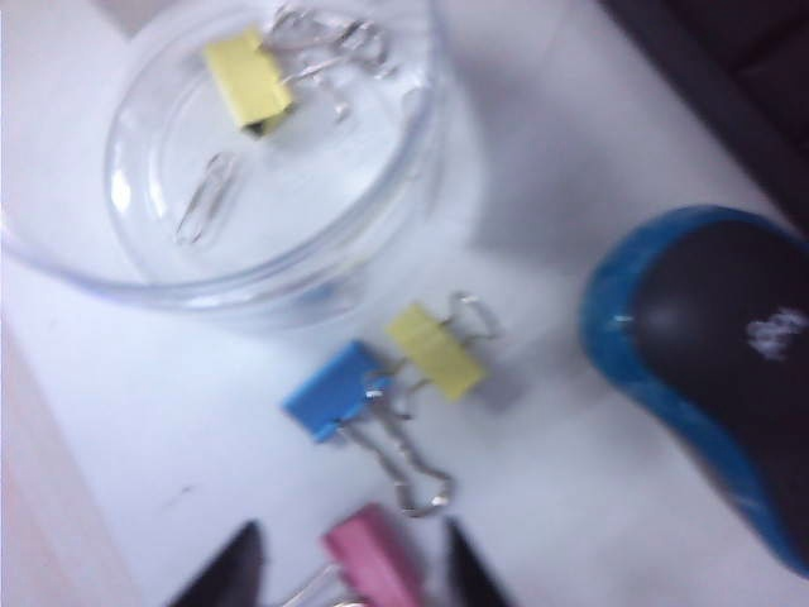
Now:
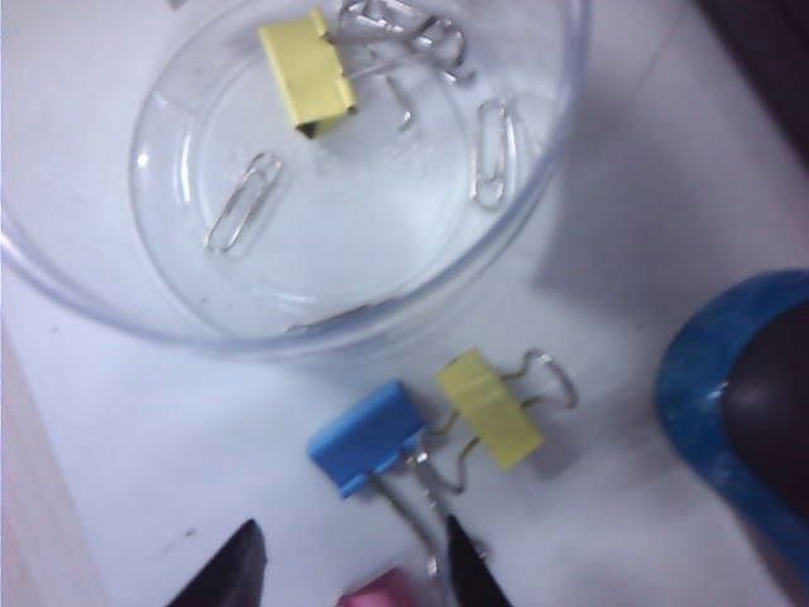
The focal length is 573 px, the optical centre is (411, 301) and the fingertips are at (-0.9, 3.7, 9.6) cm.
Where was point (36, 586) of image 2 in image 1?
[62, 570]
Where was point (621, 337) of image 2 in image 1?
[551, 284]
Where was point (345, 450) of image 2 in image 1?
[314, 401]
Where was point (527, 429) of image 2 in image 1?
[468, 366]
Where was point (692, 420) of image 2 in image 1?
[603, 340]
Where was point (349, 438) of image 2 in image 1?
[316, 389]
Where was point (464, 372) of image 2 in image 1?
[407, 322]
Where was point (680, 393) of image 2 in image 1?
[595, 321]
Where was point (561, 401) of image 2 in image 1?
[487, 334]
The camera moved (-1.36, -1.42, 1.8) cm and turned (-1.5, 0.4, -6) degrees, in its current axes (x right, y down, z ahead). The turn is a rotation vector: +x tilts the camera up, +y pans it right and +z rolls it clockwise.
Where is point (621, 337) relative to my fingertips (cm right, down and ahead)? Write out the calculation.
In image 1: (551, 284)
Lens distortion: small
Without the rotation = (551, 284) rotated by (1.5, -0.4, 6) degrees = (549, 284)
Parallax in x = 549 - 621 = -72 px
Pixels from centre = 549 - 411 = 138 px
Depth = (focal length × move right - pixels from centre × move ahead) / parallax = (573 × (-1.36) - 138 × 1.8) / (-72) = (-779.28 - 248.4) / (-72) = -1027.68 / (-72) = 14.3 cm
Right of the camera = (x - centre x) × depth / focal length = (621 - 411) × 14.3 / 573 = 5.2 cm
Down from the camera = (y - centre y) × depth / focal length = (337 - 301) × 14.3 / 573 = 0.9 cm
From the fingertips = (right, down, depth) - fingertips = (5.2, 0.9, 14.3) - (-0.9, 3.7, 9.6) = (6.1, -2.8, 4.7) cm
Would closing now pinch that exact spot? no
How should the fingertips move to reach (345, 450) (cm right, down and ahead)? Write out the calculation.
In image 1: (314, 401)
Lens distortion: small
Without the rotation = (314, 401) rotated by (1.5, -0.4, 6) degrees = (301, 375)
Parallax in y = 375 - 450 = -75 px
Pixels from centre = 375 - 301 = 74 px
Depth = (focal length × move down - pixels from centre × move ahead) / parallax = (573 × (-1.42) - 74 × 1.8) / (-75) = (-813.66 - 133.2) / (-75) = -946.86 / (-75) = 12.6 cm
Right of the camera = (x - centre x) × depth / focal length = (345 - 411) × 12.6 / 573 = -1.5 cm
Down from the camera = (y - centre y) × depth / focal length = (450 - 301) × 12.6 / 573 = 3.3 cm
From the fingertips = (right, down, depth) - fingertips = (-1.5, 3.3, 12.6) - (-0.9, 3.7, 9.6) = (-0.6, -0.4, 3.0) cm
Would closing now pinch that exact spot? no
